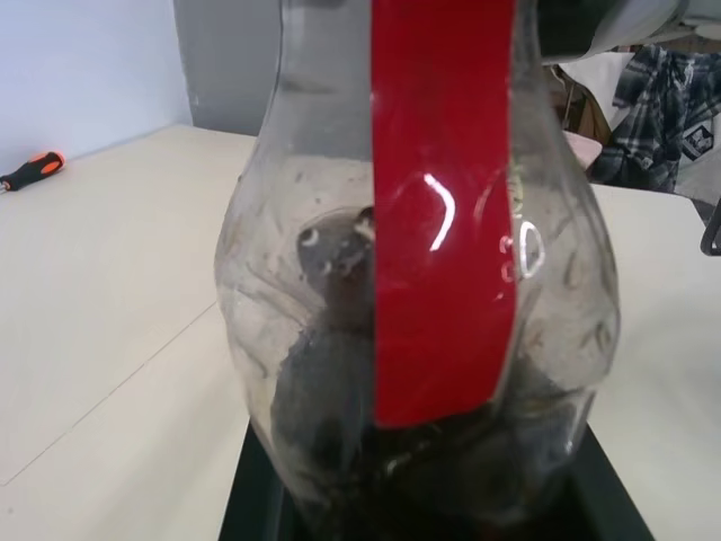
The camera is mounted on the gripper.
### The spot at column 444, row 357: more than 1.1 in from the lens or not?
yes

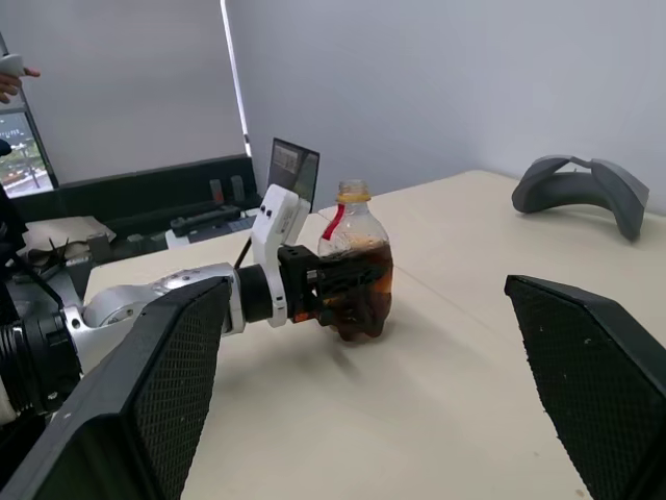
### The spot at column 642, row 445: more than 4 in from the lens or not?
no

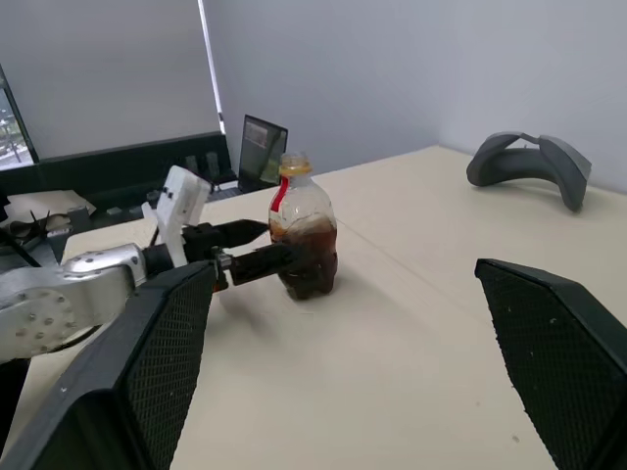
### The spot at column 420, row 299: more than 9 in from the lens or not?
yes

